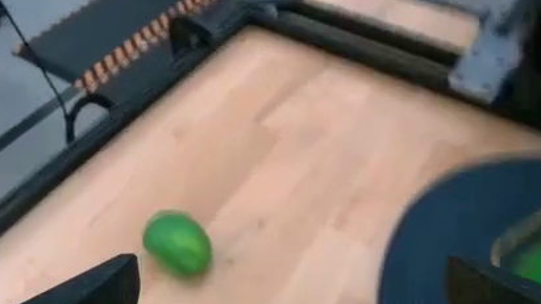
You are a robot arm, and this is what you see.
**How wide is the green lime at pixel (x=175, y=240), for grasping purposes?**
My estimate is 0.064 metres.

